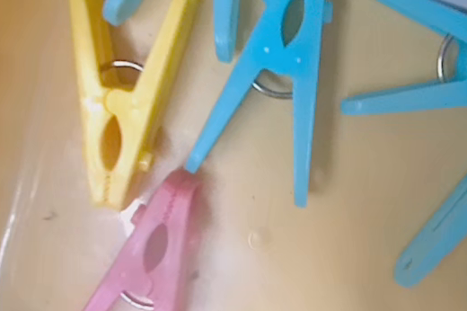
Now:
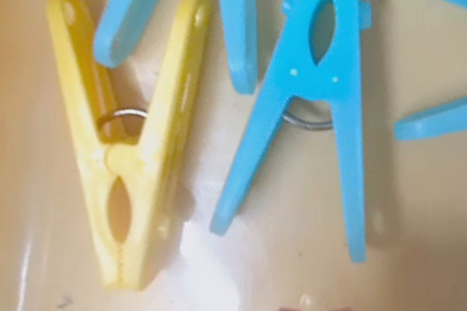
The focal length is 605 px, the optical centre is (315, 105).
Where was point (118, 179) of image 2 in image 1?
[113, 118]
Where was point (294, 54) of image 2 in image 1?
[268, 35]
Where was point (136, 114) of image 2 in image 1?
[132, 67]
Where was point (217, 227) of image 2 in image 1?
[189, 167]
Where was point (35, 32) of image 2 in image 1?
out of view
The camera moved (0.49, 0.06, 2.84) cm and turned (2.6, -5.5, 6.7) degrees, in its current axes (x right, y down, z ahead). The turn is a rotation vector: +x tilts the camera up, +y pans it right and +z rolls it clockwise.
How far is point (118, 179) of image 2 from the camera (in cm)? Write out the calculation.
Match in image 1: (113, 118)
Lens distortion: small, but non-square pixels can throw off triangulation
Depth: about 11.6 cm
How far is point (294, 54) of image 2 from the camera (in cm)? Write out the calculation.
Match in image 1: (268, 35)
Lens distortion: small, but non-square pixels can throw off triangulation
Depth: about 10.9 cm
